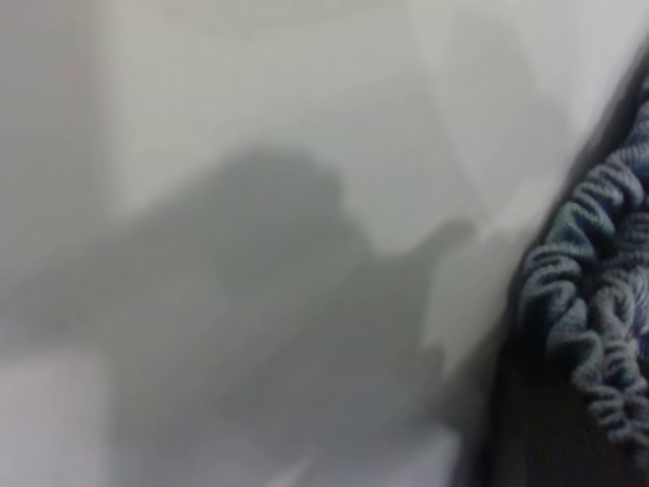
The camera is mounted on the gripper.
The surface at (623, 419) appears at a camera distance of 10.0cm.
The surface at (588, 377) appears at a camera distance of 11.3cm.
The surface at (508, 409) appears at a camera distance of 11.5cm.
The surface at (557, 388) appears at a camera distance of 11.0cm.
